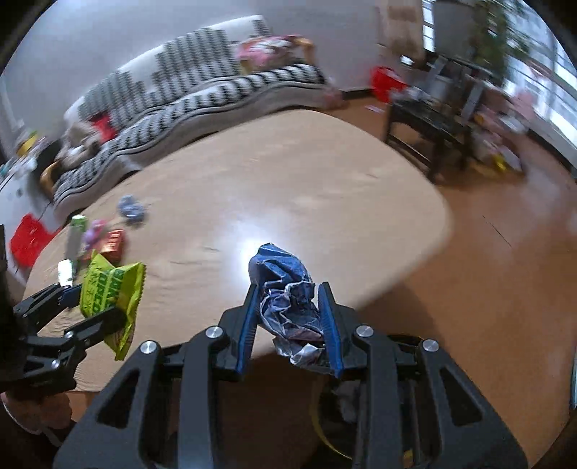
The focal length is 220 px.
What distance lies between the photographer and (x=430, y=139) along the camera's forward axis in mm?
800

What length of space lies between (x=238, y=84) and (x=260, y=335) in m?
1.029

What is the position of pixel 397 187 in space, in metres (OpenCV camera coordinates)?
(0.150, -0.067, 0.277)

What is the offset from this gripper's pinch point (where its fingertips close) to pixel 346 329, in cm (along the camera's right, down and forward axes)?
(2.2, 0.2, -4.7)

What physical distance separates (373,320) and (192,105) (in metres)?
1.099

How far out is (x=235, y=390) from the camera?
510 mm

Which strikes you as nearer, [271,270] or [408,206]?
[271,270]

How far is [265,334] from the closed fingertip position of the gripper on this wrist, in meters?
0.081

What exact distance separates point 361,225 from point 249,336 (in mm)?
198

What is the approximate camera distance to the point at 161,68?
3.036 feet

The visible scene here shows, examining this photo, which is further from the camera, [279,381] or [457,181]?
[457,181]

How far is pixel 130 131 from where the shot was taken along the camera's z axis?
80.4 cm

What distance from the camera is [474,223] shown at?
0.703 m

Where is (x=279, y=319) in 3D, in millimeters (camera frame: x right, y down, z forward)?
(-5, 40, 100)

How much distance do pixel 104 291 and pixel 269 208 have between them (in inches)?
8.65

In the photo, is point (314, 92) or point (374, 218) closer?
point (374, 218)

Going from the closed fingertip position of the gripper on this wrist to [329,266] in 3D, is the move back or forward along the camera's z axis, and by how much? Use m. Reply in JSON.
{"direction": "forward", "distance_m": 0.091}

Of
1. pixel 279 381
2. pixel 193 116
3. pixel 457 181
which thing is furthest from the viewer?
pixel 457 181

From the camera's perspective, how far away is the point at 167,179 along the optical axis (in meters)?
0.413

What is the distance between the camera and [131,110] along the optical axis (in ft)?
3.215

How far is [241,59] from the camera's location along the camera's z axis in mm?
1019

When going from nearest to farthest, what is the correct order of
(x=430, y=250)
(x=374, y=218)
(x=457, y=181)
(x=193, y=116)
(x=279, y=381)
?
(x=430, y=250)
(x=374, y=218)
(x=279, y=381)
(x=193, y=116)
(x=457, y=181)

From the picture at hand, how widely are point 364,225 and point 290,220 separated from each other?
3.48 inches

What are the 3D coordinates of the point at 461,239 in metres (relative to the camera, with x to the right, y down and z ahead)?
(0.671, 0.014, 0.673)

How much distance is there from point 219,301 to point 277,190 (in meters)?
0.173

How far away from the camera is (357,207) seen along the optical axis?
0.869 feet

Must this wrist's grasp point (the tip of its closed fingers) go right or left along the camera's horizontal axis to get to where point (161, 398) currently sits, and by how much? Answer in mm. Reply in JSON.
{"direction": "left", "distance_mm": 45}
